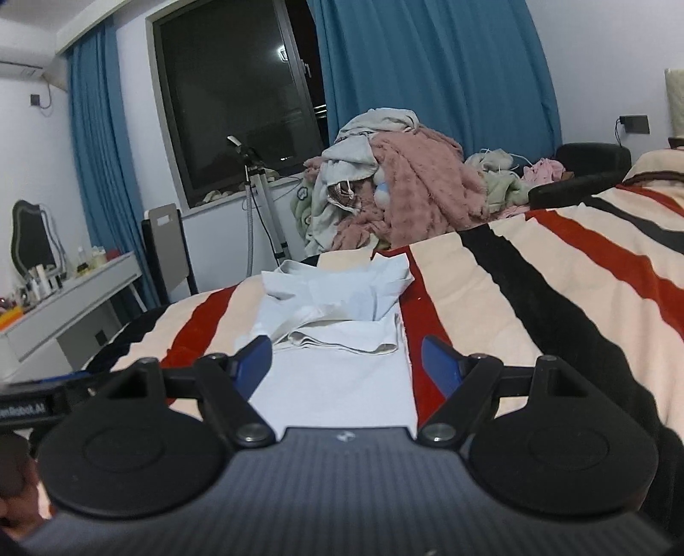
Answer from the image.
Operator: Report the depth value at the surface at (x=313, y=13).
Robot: 1.34 m.
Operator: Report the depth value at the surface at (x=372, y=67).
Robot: 1.46 m.
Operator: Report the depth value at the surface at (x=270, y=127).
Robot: 1.72 m.
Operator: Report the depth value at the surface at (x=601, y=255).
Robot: 0.44 m.
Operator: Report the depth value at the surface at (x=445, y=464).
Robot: 0.05 m.
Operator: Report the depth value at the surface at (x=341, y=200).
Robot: 1.25 m.
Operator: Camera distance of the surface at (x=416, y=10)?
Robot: 1.34 m.
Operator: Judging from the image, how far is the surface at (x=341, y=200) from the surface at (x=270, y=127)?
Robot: 0.85 m.
